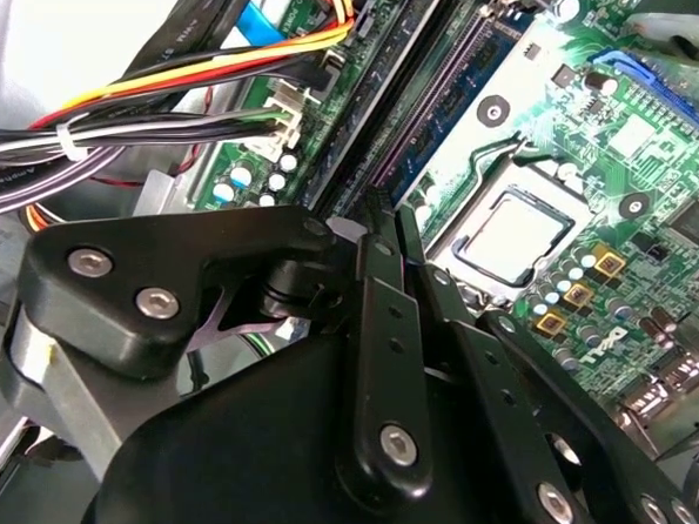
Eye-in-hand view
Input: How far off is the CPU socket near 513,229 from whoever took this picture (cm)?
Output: Its depth is about 19.0 centimeters.
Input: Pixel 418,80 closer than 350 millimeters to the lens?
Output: yes
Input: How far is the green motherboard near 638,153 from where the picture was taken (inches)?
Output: 7.0 inches.
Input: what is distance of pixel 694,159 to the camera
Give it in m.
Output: I'd estimate 0.181 meters.
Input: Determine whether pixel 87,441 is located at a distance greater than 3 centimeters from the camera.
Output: yes
